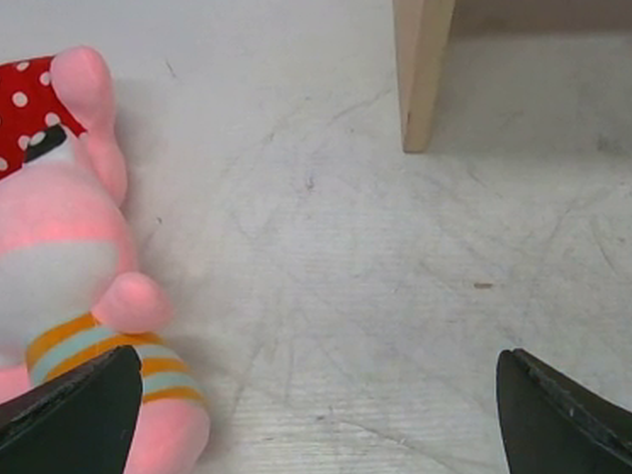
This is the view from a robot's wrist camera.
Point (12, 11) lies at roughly 497 millimetres from the camera.
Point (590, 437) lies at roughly 90 millimetres from the camera.
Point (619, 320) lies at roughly 377 millimetres from the camera.
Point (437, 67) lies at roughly 354 millimetres from the camera.
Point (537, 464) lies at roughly 114 millimetres from the camera.
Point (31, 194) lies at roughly 321 millimetres from the camera.
